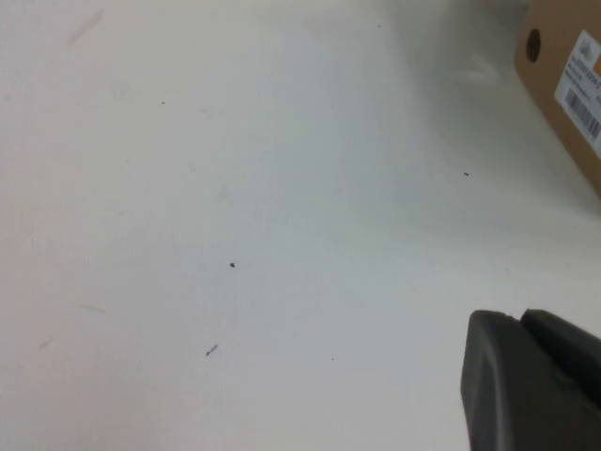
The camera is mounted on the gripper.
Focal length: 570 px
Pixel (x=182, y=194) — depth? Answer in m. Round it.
About 0.32 m.

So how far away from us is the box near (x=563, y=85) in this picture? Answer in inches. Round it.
About 16 in.

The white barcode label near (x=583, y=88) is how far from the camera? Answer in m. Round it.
About 0.38 m.

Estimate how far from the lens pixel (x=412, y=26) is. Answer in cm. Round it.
About 53 cm.

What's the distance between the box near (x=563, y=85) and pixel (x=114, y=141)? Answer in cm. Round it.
About 31 cm.

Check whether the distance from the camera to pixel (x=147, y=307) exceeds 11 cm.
Yes.

